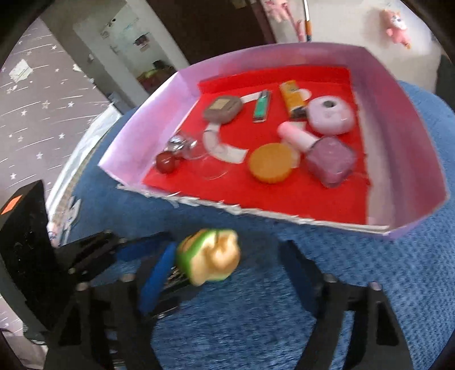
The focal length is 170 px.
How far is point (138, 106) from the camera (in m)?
0.486
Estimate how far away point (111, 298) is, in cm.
5.5
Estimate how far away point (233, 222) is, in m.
0.147
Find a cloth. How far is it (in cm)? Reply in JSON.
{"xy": [248, 320], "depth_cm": 10.3}
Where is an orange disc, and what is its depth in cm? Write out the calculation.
Location: (270, 163)
Opposite edges: (248, 166), (294, 160)
Size in pixels = √((294 - 248)² + (166 - 160)²) = 46 px
Physical size ≈ 3.8 cm
Distance from the camera = focal length × physical size / size in pixels = 170 × 3.8 / 46 = 14.0 cm
